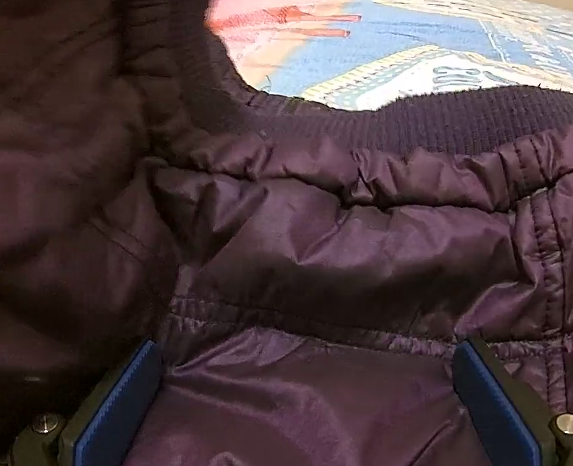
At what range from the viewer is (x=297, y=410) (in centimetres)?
12.0

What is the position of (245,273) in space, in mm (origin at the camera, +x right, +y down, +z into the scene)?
(-15, 15, 140)

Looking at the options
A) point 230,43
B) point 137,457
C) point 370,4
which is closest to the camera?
point 137,457

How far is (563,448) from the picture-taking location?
0.06m

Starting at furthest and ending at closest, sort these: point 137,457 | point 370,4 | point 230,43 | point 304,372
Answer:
point 370,4
point 230,43
point 304,372
point 137,457

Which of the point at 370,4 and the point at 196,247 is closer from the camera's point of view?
the point at 196,247

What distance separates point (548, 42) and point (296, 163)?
634mm

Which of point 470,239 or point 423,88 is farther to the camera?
point 423,88

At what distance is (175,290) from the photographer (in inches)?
5.66

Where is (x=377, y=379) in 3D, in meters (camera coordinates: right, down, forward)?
(0.032, 0.052, 0.130)

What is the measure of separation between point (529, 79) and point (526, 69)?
0.128 feet

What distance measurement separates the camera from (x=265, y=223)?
0.14 meters

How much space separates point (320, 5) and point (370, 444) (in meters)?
0.75

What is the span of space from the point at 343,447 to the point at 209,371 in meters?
0.05

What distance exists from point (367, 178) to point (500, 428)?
4.51 inches

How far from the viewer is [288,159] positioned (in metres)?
0.16

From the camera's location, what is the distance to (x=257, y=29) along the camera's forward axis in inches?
21.06

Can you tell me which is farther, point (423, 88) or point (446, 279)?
point (423, 88)

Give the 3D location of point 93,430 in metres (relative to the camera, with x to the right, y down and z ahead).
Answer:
(-0.047, 0.047, 0.076)

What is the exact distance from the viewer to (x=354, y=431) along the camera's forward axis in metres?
0.11

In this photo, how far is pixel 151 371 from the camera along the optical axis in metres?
0.12

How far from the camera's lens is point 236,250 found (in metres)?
0.14

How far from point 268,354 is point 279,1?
793 millimetres
